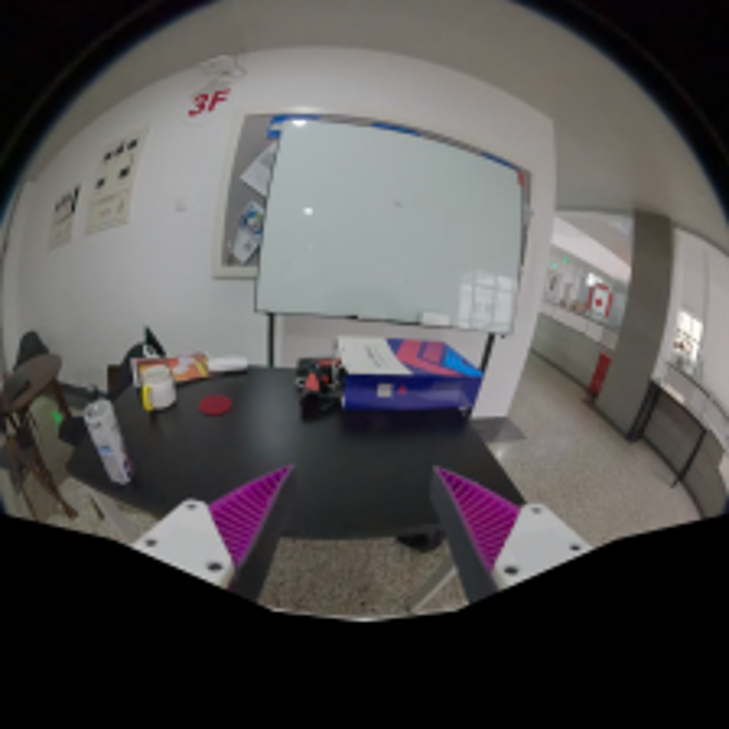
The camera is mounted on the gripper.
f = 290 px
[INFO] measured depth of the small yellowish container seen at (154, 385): 54 centimetres
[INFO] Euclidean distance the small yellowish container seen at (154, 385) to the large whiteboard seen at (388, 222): 102 centimetres
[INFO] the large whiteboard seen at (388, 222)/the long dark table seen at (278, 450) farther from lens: the large whiteboard
